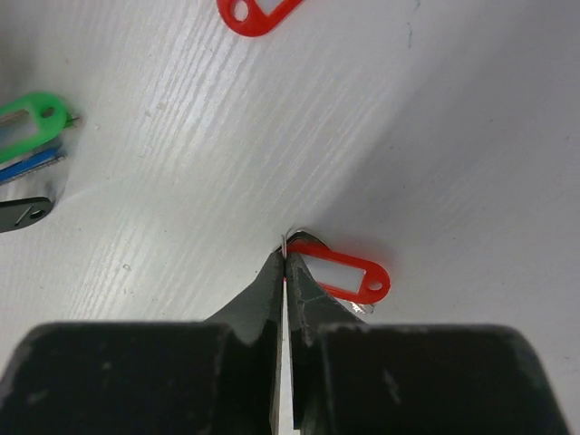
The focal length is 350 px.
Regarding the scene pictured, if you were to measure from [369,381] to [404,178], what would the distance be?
111 millimetres

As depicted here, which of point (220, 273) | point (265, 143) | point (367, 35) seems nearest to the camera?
point (367, 35)

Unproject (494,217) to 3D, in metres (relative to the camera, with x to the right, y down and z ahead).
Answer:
(0.078, 0.000, 0.134)

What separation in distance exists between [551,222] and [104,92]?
175mm

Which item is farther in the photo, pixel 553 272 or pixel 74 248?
pixel 74 248

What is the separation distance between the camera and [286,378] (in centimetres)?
10.0

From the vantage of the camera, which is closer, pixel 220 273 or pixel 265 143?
pixel 265 143

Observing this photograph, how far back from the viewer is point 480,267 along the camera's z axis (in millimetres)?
144

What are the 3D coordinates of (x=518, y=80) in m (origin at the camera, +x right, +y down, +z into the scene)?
(0.074, -0.045, 0.113)

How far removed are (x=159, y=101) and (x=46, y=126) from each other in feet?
0.143

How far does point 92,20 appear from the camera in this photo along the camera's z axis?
122mm

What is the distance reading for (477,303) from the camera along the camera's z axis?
0.151 meters

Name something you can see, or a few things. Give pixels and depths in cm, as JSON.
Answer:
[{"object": "red-tagged key", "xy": [343, 275], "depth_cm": 15.4}]

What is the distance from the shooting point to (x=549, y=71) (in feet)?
0.362

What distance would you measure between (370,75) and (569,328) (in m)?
0.137

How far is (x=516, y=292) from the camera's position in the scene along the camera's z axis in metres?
0.146

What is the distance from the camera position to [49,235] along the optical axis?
16.7cm

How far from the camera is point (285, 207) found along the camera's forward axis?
0.143m
